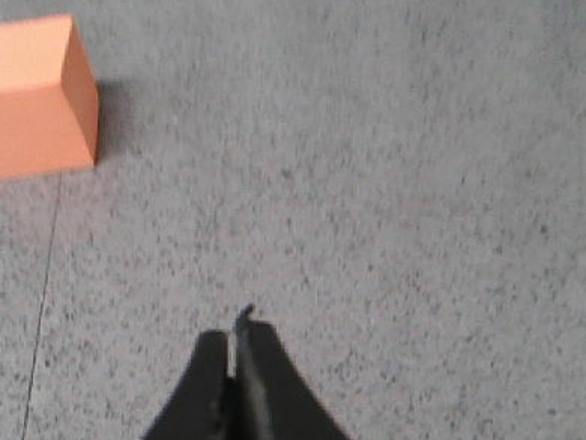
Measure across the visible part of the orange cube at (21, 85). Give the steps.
True size ≈ 8.5 cm
Endpoints: (12, 21), (34, 174)
Apparent size = √((34 − 12)² + (174 − 21)²) = 155 px
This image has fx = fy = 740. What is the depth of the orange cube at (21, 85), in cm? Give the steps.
Depth = focal length × true size / apparent size = 740 × 8.5 / 155 = 40.6 cm
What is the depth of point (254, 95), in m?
0.439
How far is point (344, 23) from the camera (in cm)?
47.7
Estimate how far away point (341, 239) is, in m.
0.357
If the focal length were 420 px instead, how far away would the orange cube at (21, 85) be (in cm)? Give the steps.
Depth = focal length × true size / apparent size = 420 × 8.5 / 155 = 23.0 cm
